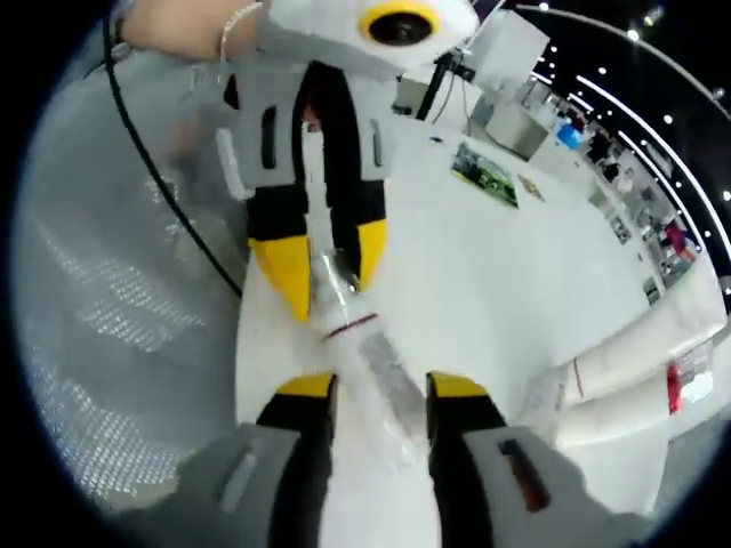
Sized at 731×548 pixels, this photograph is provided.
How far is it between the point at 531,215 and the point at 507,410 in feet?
1.013

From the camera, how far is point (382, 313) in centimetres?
16.3

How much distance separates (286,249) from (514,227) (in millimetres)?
295

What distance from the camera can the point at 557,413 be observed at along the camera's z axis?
117 millimetres

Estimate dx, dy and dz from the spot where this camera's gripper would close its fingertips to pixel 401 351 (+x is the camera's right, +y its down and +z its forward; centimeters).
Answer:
(0.4, 0.0, 2.4)

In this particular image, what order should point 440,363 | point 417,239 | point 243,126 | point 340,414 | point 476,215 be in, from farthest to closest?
1. point 476,215
2. point 417,239
3. point 440,363
4. point 340,414
5. point 243,126

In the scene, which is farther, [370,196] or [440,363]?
[440,363]

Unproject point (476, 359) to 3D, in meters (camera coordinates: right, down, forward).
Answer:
(0.075, 0.070, 0.162)

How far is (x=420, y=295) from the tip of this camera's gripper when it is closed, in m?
0.066

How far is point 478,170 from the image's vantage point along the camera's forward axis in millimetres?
341

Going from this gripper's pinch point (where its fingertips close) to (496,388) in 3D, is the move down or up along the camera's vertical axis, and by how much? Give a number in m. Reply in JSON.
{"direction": "down", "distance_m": 0.039}

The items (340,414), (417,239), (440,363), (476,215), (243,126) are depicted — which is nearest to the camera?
(243,126)

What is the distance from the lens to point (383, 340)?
0.111m

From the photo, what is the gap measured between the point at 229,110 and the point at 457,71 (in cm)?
474.3

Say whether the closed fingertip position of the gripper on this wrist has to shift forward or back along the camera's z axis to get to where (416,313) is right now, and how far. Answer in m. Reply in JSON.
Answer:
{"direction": "forward", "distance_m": 0.043}

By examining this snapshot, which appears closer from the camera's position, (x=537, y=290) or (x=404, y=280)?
(x=404, y=280)

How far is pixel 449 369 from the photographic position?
15.3cm

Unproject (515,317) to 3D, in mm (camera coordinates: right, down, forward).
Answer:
(129, 48, 196)

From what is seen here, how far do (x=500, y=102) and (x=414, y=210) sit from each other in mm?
3824

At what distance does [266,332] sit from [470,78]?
4.638 m

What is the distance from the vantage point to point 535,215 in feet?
1.095

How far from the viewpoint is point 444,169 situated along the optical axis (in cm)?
31.0

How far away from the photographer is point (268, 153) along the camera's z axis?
0.079m

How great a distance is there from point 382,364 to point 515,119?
12.074 feet

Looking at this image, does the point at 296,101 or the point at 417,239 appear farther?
the point at 417,239

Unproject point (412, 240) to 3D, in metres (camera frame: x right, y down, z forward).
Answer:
(0.030, -0.024, 0.210)

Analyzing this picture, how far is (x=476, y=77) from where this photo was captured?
2.801 metres
